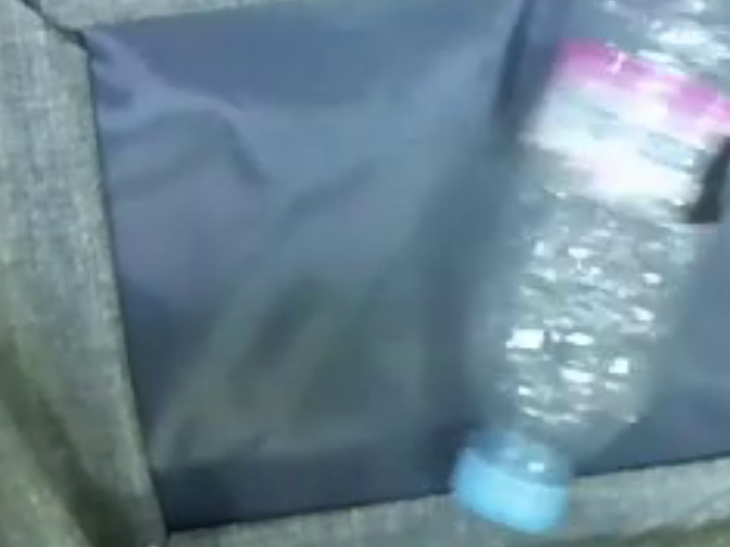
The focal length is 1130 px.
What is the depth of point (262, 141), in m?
0.314
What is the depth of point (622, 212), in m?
0.313
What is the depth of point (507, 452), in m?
0.338
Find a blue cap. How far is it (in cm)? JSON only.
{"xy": [504, 492], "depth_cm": 33.7}
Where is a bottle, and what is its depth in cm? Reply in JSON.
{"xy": [638, 119], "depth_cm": 30.1}
